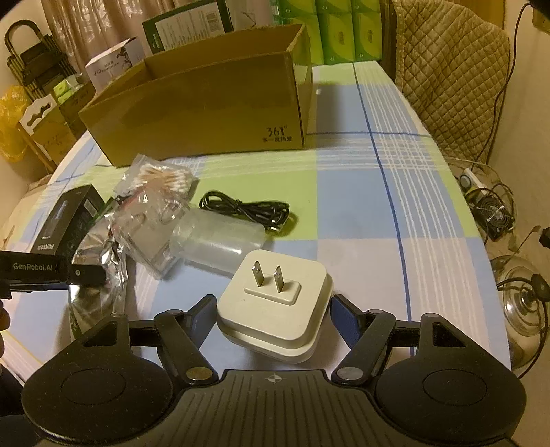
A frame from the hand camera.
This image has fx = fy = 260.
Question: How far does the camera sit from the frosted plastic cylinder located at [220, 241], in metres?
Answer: 0.213 m

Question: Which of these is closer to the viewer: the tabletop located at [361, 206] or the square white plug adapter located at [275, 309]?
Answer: the square white plug adapter

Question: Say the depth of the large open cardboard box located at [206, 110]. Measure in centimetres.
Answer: 27.2 cm

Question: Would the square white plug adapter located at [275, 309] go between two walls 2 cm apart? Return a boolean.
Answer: false

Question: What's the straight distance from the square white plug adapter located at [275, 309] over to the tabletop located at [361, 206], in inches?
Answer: 6.3 in

